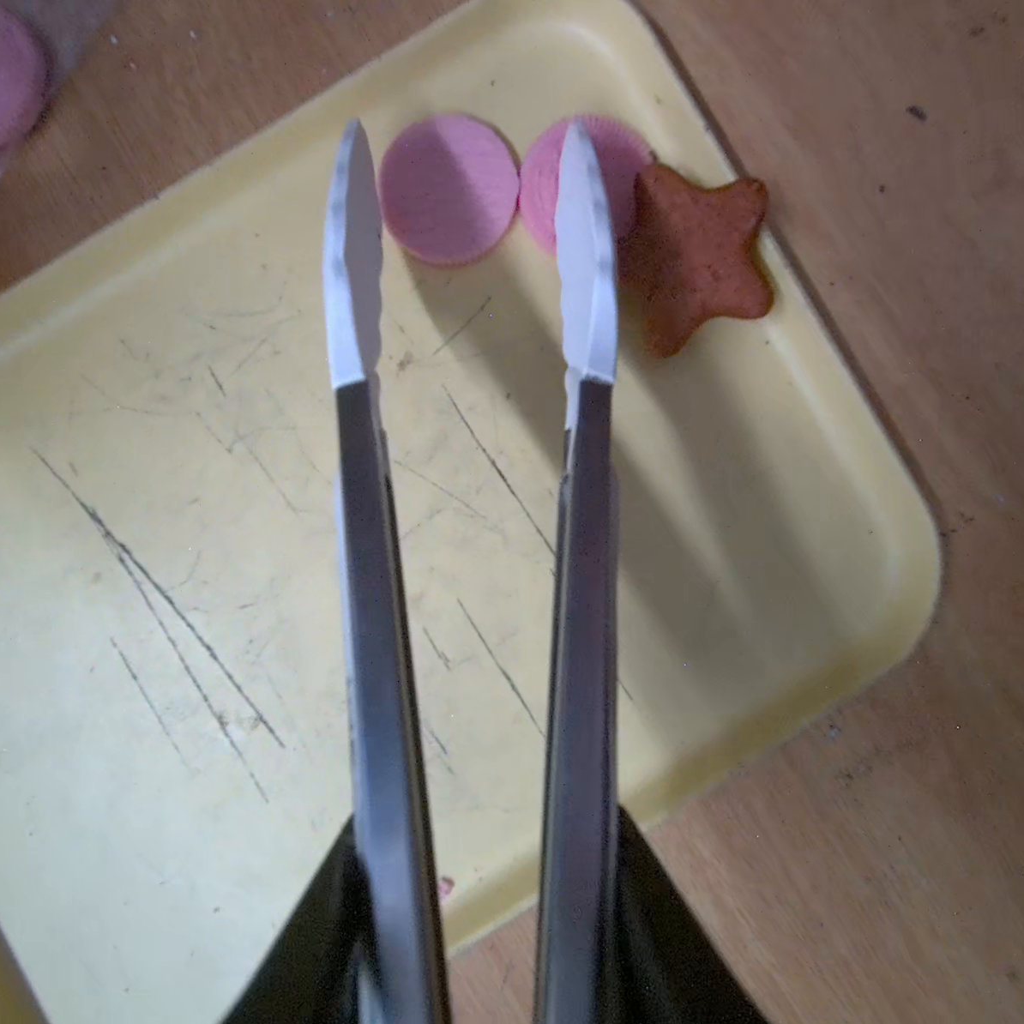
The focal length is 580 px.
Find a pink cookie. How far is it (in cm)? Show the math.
Pixel: (448, 183)
Endpoints: (448, 114), (448, 265)
Span in the image = 265 - 114 = 151 px
Actual span: about 4.5 cm
Depth = focal length * actual span / span in the image = 580 * 4.5 / 151 = 17.3 cm
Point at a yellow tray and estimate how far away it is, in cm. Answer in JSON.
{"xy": [37, 533], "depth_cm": 17.8}
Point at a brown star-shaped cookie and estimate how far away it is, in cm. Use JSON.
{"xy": [689, 262], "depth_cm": 16.6}
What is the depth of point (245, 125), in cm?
18.3
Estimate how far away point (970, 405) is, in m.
0.179
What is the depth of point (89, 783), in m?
0.176
